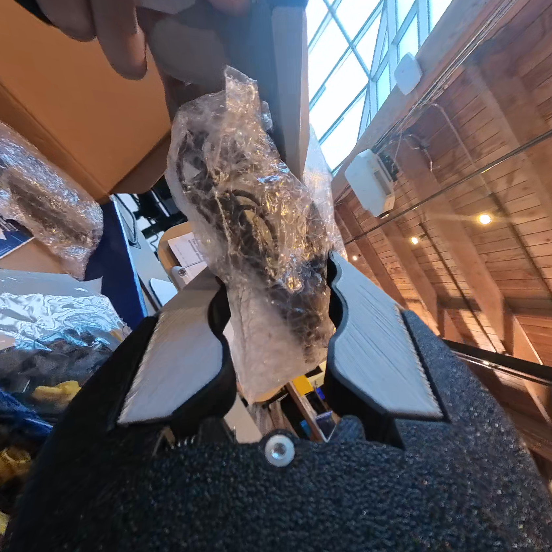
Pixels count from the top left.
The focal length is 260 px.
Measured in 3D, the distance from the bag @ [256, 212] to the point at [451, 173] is 382 cm.
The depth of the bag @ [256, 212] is 10 cm.
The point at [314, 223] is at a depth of 12 cm.
